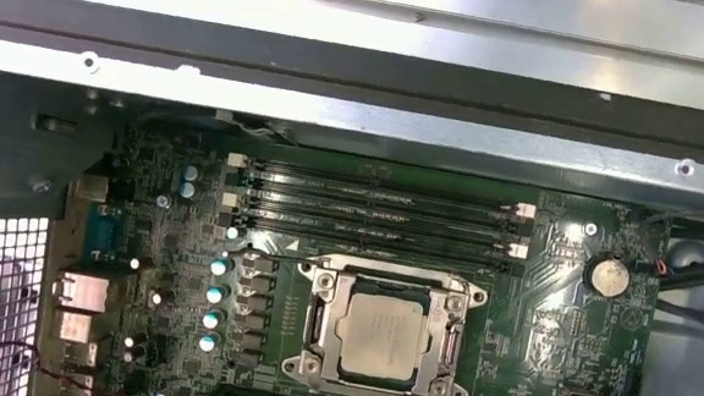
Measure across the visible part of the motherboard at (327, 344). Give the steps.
Real size ≈ 29.8 cm
Endpoints: (67, 316), (641, 379)
Size in pixels = √((641 - 67)² + (379 - 316)²) = 577 px
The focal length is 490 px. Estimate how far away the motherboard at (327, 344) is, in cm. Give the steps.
Depth = focal length · real size / size in pixels = 490 · 29.8 / 577 = 25.3 cm
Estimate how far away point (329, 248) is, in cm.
26.1
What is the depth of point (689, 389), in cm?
27.8
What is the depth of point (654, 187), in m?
0.113
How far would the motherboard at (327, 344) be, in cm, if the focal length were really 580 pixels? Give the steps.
Depth = focal length · real size / size in pixels = 580 · 29.8 / 577 = 30.0 cm
